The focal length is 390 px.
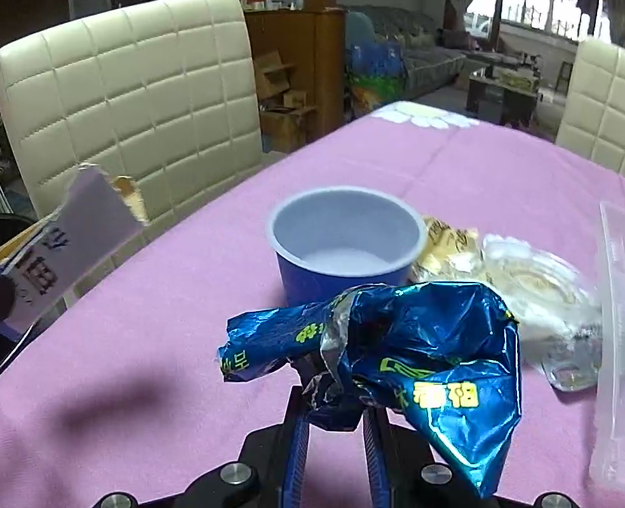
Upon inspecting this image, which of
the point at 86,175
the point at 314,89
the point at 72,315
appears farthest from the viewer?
the point at 314,89

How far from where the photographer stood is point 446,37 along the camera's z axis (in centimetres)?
450.8

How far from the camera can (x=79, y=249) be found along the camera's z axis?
0.138 m

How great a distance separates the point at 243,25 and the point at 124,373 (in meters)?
0.542

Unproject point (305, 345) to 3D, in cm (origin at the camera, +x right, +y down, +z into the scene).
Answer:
(-0.2, 2.1, 9.1)

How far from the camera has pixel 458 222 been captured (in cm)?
29.6

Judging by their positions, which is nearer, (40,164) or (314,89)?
(40,164)

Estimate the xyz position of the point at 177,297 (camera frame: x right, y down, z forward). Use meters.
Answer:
(-0.084, 0.025, 0.234)

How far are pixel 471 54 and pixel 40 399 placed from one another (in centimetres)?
496.2

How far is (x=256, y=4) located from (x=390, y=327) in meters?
2.599

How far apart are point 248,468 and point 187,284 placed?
0.185 metres

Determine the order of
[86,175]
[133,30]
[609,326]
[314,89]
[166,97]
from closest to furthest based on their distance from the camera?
[86,175] < [609,326] < [133,30] < [166,97] < [314,89]

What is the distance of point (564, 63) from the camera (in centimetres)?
398.7

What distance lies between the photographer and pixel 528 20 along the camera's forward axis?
13.112ft

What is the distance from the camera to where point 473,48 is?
441.6 centimetres

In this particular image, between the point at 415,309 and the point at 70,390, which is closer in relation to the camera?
the point at 415,309

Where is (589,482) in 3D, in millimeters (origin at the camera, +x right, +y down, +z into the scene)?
(130, 103, 126)

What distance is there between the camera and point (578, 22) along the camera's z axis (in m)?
3.579

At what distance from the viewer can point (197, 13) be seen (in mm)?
469

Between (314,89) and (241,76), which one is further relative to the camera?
(314,89)

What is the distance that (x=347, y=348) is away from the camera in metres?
0.082

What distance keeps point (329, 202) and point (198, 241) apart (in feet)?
0.354

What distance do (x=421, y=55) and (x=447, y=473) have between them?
405.3 cm
